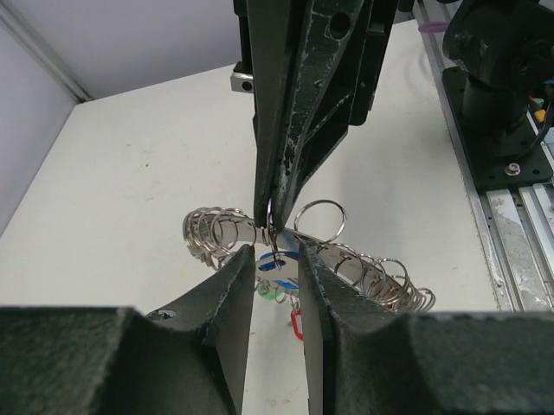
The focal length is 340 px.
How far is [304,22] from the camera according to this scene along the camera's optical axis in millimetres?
126

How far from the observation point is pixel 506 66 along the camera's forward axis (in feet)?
0.97

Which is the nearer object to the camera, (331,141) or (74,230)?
(331,141)

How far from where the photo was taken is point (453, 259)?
1.070 feet

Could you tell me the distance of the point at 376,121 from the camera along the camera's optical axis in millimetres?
448

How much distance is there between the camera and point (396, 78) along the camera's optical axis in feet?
1.57

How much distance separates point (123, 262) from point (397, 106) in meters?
0.42

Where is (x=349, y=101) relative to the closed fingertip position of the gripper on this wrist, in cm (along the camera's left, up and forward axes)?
(-3.6, 7.3, 2.1)

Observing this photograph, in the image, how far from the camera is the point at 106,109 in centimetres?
67.4

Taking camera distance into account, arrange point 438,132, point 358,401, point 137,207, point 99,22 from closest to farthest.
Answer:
point 358,401, point 438,132, point 137,207, point 99,22

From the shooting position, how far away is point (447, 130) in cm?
40.8

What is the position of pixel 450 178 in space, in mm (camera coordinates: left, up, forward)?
(-191, 36, 373)

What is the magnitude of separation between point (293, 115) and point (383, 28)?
2.61 inches

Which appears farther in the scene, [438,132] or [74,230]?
[74,230]

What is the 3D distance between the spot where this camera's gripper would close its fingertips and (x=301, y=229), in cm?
24.7

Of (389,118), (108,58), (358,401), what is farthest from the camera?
(108,58)

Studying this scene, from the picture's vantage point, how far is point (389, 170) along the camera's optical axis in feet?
1.32

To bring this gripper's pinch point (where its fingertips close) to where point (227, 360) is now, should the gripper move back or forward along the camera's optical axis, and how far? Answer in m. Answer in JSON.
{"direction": "back", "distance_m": 0.080}

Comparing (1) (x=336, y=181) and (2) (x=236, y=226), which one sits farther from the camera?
(1) (x=336, y=181)

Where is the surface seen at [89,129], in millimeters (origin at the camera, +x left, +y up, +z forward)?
(365, 159, 654)

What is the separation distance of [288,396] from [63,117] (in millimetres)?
731

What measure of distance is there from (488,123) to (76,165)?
2.079 feet

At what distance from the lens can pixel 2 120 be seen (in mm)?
601

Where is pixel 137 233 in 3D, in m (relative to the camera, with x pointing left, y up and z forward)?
(0.194, -0.032, 0.468)

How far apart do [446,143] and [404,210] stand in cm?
10.5

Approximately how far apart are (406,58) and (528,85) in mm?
219

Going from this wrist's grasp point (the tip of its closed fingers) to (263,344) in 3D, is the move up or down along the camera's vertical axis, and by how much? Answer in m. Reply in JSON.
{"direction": "down", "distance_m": 0.115}
